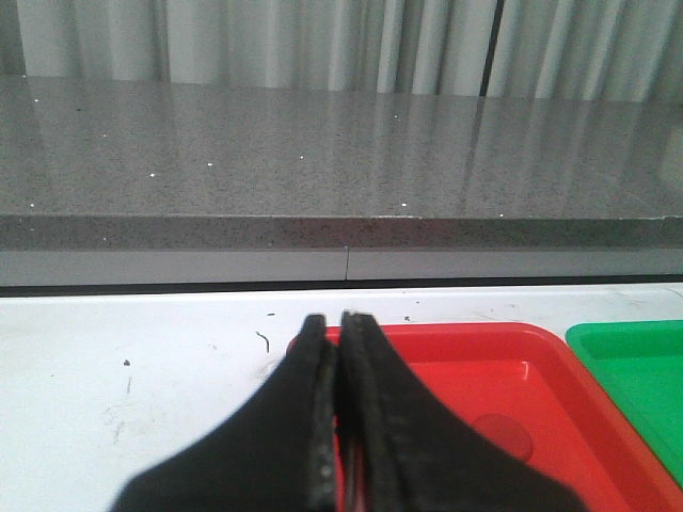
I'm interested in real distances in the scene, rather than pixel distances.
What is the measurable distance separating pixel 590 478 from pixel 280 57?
997 millimetres

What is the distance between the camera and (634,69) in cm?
128.7

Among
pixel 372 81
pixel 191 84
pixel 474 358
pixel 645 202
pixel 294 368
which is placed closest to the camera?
pixel 294 368

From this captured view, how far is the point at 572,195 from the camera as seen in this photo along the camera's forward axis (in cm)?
68.0

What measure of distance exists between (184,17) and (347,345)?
1.14 m

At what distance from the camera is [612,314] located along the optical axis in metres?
0.61

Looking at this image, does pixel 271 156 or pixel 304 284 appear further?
pixel 271 156

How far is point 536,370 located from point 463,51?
34.76 inches

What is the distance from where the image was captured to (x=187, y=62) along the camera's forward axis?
1.13 m

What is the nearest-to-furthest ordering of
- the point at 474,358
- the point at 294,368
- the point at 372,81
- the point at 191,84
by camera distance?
1. the point at 294,368
2. the point at 474,358
3. the point at 191,84
4. the point at 372,81

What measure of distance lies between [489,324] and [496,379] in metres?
0.05

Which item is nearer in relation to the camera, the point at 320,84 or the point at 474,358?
the point at 474,358

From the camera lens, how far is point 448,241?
0.61 meters

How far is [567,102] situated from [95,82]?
103.8cm

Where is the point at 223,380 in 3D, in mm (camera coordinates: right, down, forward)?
(-107, 133, 474)

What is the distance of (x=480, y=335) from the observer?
50.8 cm

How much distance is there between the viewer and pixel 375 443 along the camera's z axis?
7.5 centimetres

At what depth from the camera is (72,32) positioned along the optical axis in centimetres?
109.1

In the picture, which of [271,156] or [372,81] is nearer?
[271,156]

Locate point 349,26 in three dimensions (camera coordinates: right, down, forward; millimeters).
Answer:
(15, -448, 1141)

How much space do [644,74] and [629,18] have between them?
137 millimetres

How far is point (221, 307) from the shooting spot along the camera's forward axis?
0.57 m

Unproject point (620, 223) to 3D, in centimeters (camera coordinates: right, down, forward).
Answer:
(32.7, -1.0, 62.0)
